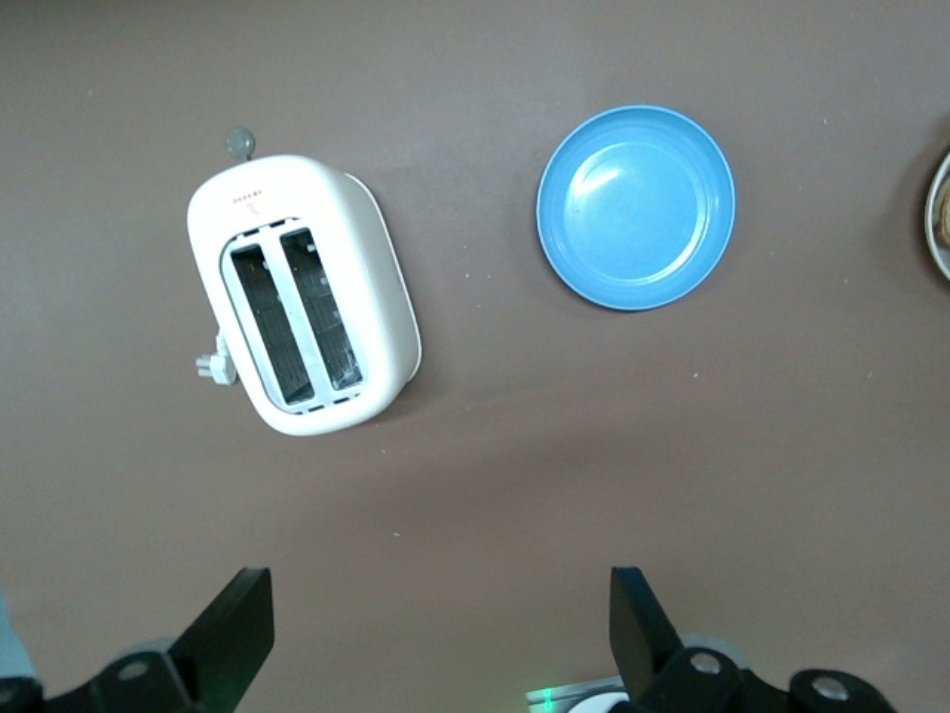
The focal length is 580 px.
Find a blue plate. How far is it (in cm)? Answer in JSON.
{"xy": [639, 189], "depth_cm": 58.2}
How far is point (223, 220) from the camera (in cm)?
43.7
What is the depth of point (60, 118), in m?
0.580
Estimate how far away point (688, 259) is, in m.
0.593
